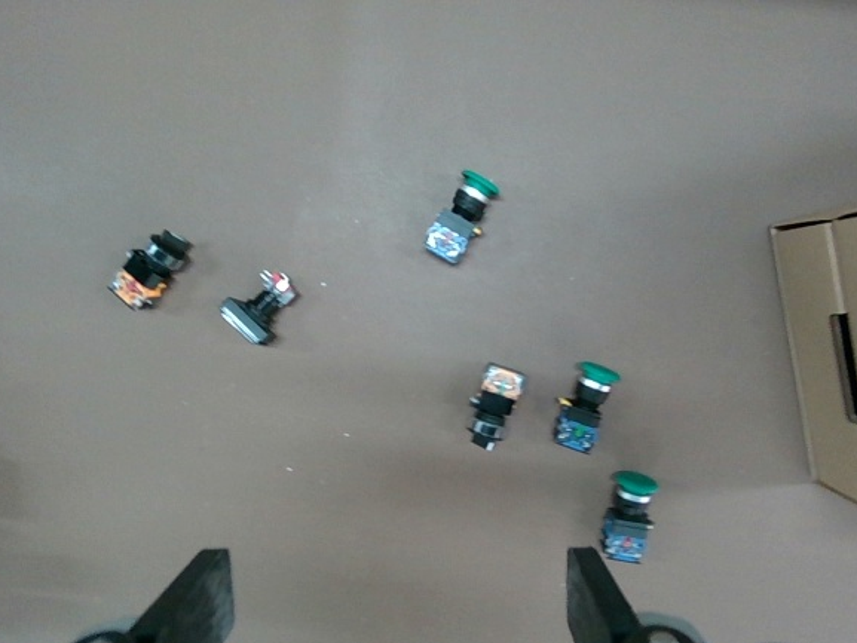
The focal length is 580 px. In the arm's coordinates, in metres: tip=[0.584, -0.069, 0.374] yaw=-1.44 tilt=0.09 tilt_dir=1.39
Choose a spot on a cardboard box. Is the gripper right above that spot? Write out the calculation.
Cardboard box: pixel (844, 259)
Where the gripper would land: (456, 386)
Gap right in the image ~ 0.290 m
Gap up in the image ~ 0.104 m
Image right, in the arm's axes = (cos(yaw), sin(yaw)) = (cos(-1.44), sin(-1.44)) = (0.130, -0.991)
Image up, in the arm's axes = (-sin(yaw), cos(yaw)) = (0.991, 0.130)
Move = gap right * image right + gap up * image up = 0.290 * (0.130, -0.991) + 0.104 * (0.991, 0.130) = (0.141, -0.274) m
Target = tip + move = (0.584, -0.069) + (0.141, -0.274) = (0.725, -0.343) m
Length of the move = sqrt(0.141**2 + (-0.274)**2) = 0.308 m
Lined up (within 0.02 m)? 0.308 >= 0.02, so no
